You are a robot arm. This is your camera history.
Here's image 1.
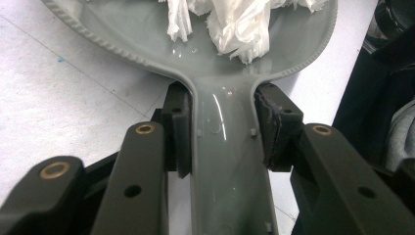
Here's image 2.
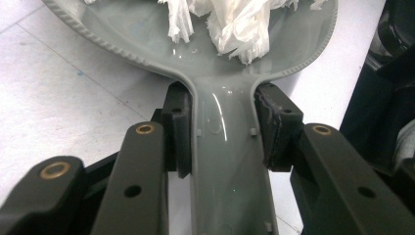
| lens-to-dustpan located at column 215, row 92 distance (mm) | 101 |
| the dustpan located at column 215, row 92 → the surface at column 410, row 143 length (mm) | 291 |
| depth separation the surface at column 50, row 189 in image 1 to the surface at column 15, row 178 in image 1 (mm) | 38 |
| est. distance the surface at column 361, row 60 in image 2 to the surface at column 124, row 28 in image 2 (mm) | 193 |
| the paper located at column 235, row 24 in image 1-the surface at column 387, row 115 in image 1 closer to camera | paper located at column 235, row 24 in image 1 |
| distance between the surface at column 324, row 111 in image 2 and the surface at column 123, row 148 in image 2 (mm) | 143 |
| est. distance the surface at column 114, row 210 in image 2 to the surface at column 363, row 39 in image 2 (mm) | 239 |
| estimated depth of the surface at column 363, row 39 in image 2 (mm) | 194 |
